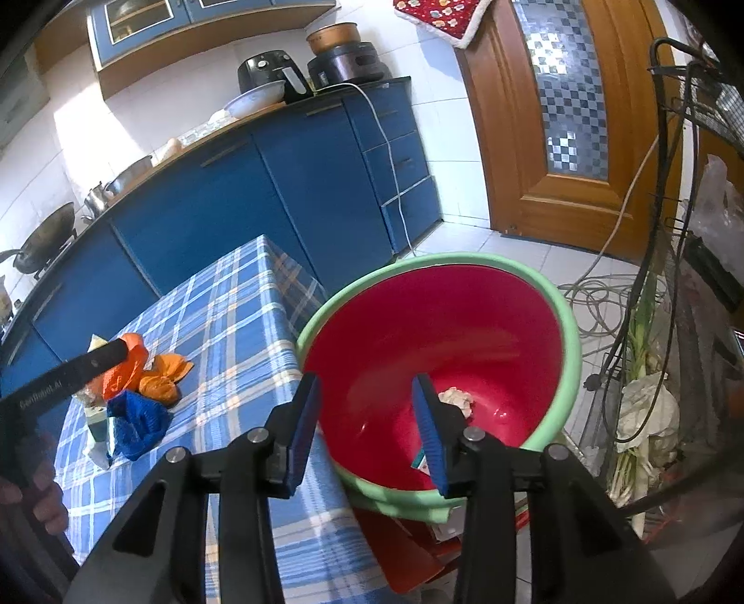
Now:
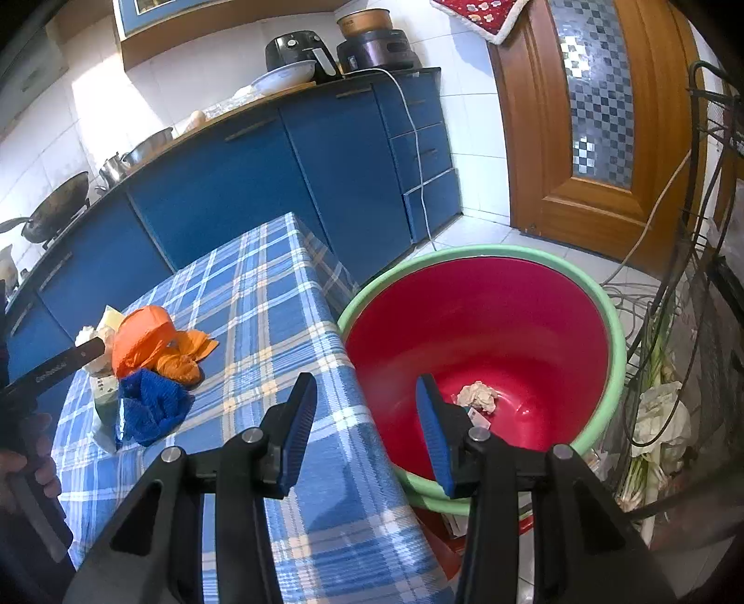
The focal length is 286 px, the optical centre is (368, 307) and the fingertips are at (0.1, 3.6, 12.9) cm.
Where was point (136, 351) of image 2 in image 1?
[117, 375]
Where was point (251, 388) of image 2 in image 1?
[219, 403]
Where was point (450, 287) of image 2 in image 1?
[411, 298]
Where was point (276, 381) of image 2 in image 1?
[239, 397]
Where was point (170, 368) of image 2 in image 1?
[151, 389]
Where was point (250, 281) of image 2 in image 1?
[222, 305]
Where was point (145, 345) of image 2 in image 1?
[125, 369]
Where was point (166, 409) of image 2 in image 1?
[148, 426]
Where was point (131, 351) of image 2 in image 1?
[113, 375]
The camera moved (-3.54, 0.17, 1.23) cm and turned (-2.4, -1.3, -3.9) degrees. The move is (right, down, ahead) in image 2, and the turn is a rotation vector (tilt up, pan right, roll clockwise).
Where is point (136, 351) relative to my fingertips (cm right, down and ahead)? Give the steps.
In image 1: (117, 375)
Lens distortion: too large to triangulate
Depth by eye: about 19.5 cm
Right of the camera: about -21.2 cm
Down from the camera: about 4.0 cm
Offset = (right, down, depth) - fingertips = (-21.2, 4.0, 19.5) - (0.1, 3.6, 12.9) = (-21.3, 0.4, 6.6) cm
Between the fingers? no
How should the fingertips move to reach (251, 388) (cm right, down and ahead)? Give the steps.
In image 1: (219, 403)
Lens distortion: too large to triangulate
Depth by eye: about 19.8 cm
Right of the camera: about -8.8 cm
Down from the camera: about 6.1 cm
Offset = (right, down, depth) - fingertips = (-8.8, 6.1, 19.8) - (0.1, 3.6, 12.9) = (-8.9, 2.5, 6.9) cm
Between the fingers? no
